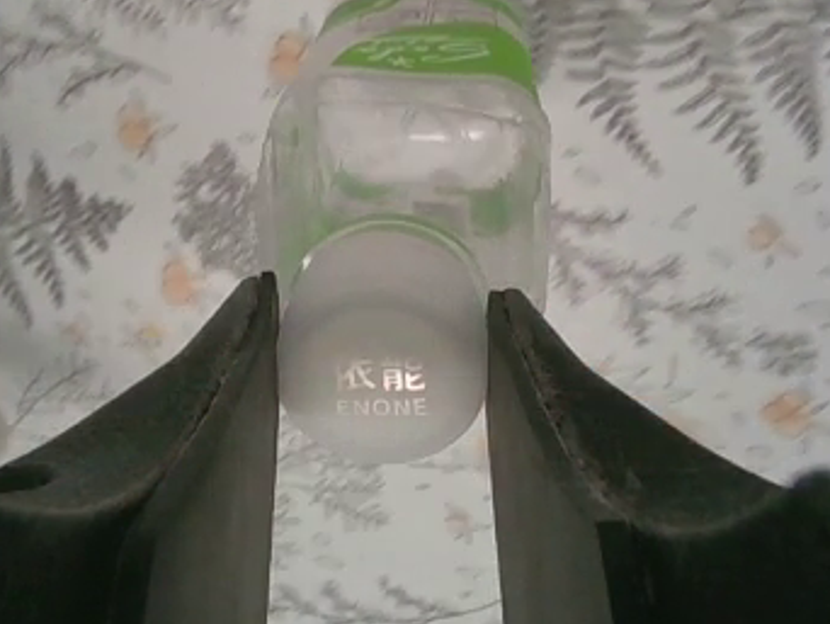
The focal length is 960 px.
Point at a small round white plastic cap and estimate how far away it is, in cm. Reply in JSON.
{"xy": [382, 345], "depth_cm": 13.8}
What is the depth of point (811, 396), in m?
0.322
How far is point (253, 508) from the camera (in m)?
0.110
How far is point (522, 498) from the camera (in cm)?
10.7
